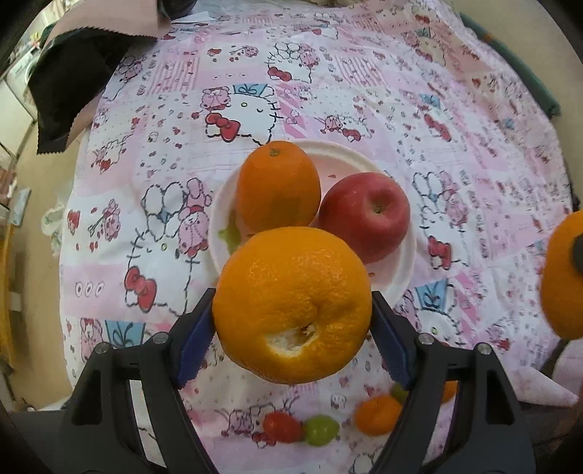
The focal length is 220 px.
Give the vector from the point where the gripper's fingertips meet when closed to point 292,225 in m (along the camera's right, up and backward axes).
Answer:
(0.000, 0.041, -0.041)

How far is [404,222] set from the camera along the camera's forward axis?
0.558 feet

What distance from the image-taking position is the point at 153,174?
0.703 ft

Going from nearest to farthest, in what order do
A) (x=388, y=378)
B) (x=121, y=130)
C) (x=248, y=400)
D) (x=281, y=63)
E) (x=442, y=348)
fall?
1. (x=442, y=348)
2. (x=248, y=400)
3. (x=388, y=378)
4. (x=121, y=130)
5. (x=281, y=63)

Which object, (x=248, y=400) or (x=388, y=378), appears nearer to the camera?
(x=248, y=400)

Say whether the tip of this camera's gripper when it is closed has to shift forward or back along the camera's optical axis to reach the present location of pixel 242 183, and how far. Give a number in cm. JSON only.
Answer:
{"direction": "forward", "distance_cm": 3.5}

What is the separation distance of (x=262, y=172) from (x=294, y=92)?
0.703 ft

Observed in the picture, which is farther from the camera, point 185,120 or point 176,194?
point 185,120

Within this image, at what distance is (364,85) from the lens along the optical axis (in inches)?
12.16

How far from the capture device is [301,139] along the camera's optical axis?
0.23 metres

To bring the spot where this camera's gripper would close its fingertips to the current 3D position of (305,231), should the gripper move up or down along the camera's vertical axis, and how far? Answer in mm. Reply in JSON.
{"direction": "up", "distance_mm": 36}

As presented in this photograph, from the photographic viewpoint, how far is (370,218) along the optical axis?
0.546 ft

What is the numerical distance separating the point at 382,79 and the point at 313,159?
25.7 cm

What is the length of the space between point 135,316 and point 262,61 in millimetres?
415

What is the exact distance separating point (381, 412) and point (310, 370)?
0.14 metres

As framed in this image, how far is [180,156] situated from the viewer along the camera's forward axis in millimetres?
226

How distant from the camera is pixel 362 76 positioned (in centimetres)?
31.7

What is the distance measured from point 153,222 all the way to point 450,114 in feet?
1.68

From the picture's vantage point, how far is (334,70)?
0.32m

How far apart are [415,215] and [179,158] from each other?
284 millimetres

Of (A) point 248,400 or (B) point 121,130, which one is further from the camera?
(B) point 121,130

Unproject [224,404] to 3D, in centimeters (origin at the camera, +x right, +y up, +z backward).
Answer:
(-6.2, -15.3, -15.2)

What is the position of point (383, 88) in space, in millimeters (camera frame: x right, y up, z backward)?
(157, 251, -308)

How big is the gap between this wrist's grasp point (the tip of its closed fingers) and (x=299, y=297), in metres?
0.05

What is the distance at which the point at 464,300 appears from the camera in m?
0.21

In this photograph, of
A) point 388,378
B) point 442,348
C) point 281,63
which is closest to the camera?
point 442,348

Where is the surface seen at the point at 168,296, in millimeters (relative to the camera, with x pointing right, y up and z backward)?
(-112, -57, -175)
